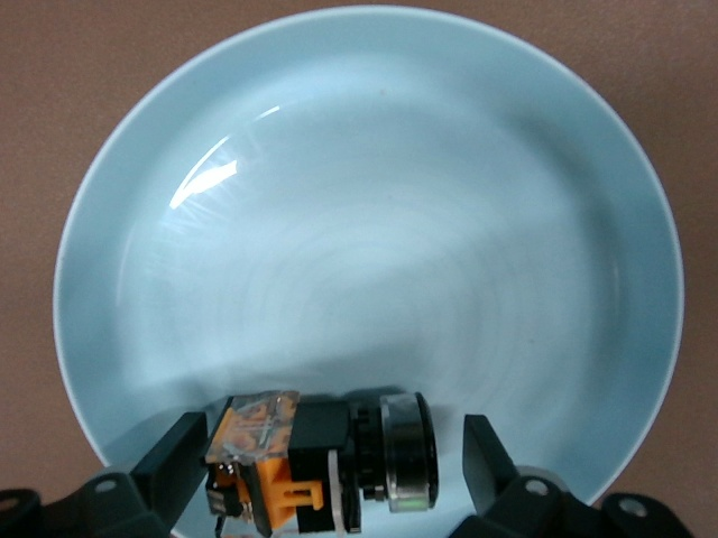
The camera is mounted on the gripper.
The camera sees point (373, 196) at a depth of 5.3 inches.
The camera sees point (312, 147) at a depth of 5.2 inches.
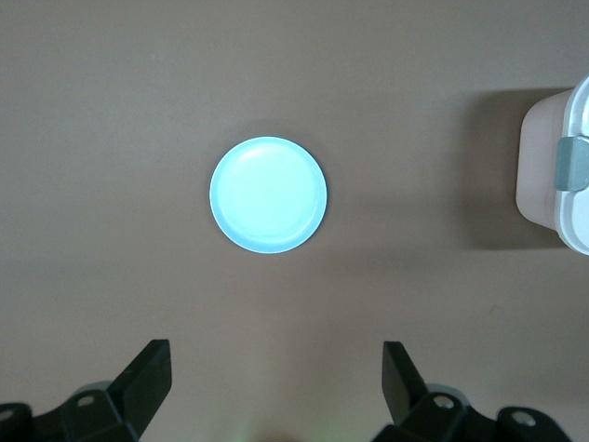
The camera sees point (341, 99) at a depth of 22.3 inches.
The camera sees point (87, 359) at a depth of 25.4 inches.
